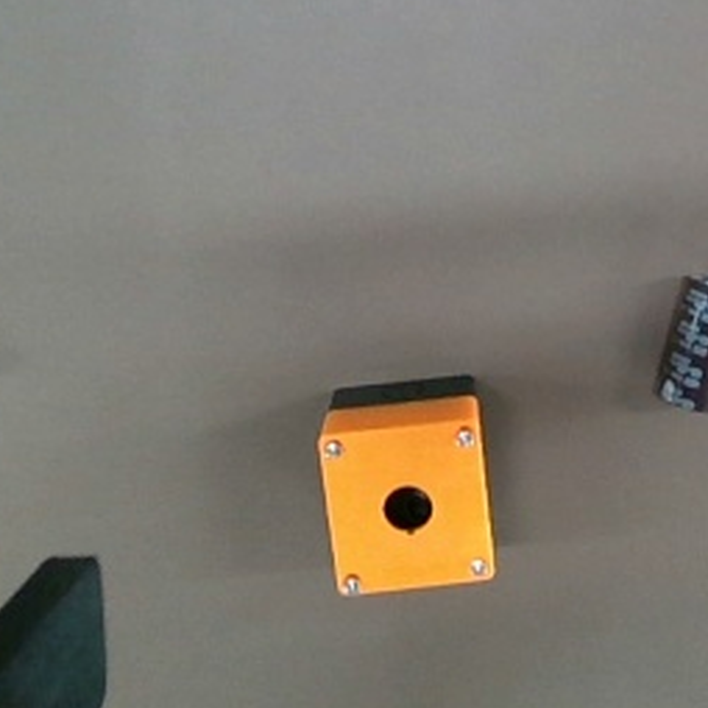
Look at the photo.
Operator: Does the orange box stretch wider than 16 cm?
Robot: No
Operator: How much distance separates the camera from the orange box?
Robot: 48.0 cm
